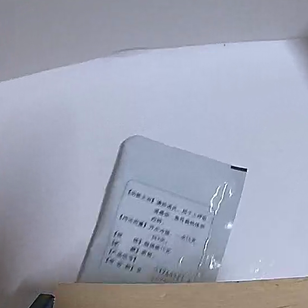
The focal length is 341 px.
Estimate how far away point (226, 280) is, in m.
0.18
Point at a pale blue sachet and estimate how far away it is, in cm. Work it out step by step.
Position in the image: (167, 215)
Endpoints: (101, 205), (226, 245)
Span in pixels = sqrt((226 - 101)^2 + (245 - 205)^2) = 131 px
Real span ≈ 6.8 cm
Distance from the camera = focal length * real span / span in pixels = 341 * 6.8 / 131 = 17.7 cm
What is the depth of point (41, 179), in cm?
17.0
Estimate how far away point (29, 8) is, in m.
0.13
